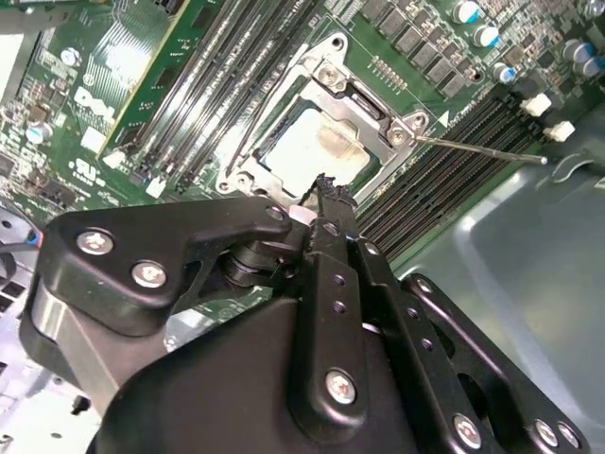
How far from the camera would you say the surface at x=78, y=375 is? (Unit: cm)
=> About 7 cm
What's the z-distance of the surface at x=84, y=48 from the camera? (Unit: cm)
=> About 17 cm
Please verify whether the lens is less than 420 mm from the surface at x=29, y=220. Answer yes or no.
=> Yes
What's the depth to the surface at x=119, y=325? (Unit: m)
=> About 0.07 m
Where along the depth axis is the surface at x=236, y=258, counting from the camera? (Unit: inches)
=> About 4 in
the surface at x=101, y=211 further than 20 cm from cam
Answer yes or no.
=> No
